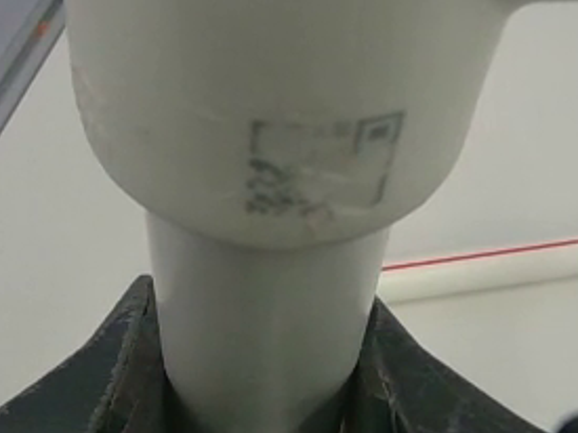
- Any idea how far the spot at (343, 179) is from the spot at (564, 234) in inches? Roughly is fine. Spell it out.
- eighteen inches
- distance camera the spot at (564, 234)
Report lengths in inches. Roughly is fine. Spell it out.
- twenty inches
- How far back from the lens is the spot at (532, 392) in inches? Roughly is fine. Spell it out.
- seventeen inches
- Report the point-to-point distance between the spot at (148, 131) and the spot at (532, 392). Report lengths in inches. Roughly is fine. Spell it out.
- sixteen inches
- what is distance between the spot at (434, 398) and the spot at (576, 312)
Report lengths in inches. Roughly is fine. Spell it out.
- sixteen inches
- Estimate the camera's range to the spot at (343, 179). Report lengths in inches. Roughly is fine. Spell it out.
- three inches
- Looking at this photo, what's the depth of the spot at (576, 312) in inches? Roughly is fine. Spell it out.
- eighteen inches
- What's the camera-distance offset of the spot at (503, 133) beyond the spot at (148, 131) in inches? Roughly is fine. Spell it out.
- nineteen inches
